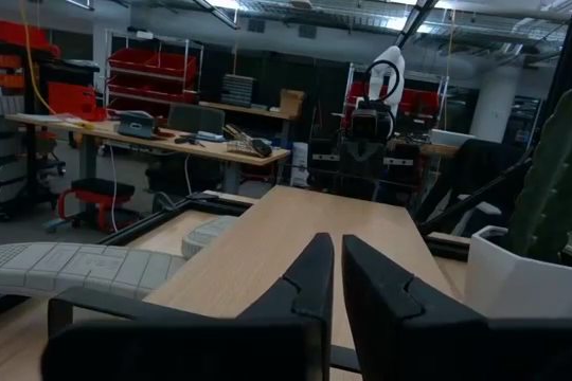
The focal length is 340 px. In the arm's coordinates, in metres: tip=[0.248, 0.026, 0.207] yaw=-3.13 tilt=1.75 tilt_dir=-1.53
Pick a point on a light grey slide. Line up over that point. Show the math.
Light grey slide: pixel (33, 269)
Going straight down, the gripper lands: below the picture
Gap right in the picture: about -0.266 m
Gap up in the picture: about 0.222 m
Picture right, in the arm's axes = (cos(yaw), sin(yaw)) = (cos(-3.13), sin(-3.13)) = (-1.000, -0.012)
Picture up, in the arm's axes = (-sin(yaw), cos(yaw)) = (0.012, -1.000)
Move = gap right * picture right + gap up * picture up = -0.266 * (-1.000, -0.012) + 0.222 * (0.012, -1.000) = (0.269, -0.219) m
Goal = tip + move = (0.248, 0.026) + (0.269, -0.219) = (0.517, -0.193) m
Length of the move = sqrt(0.269^2 + (-0.219)^2) = 0.347 m
Lined up to begin with (within 0.02 m)? 0.347 >= 0.02, so no
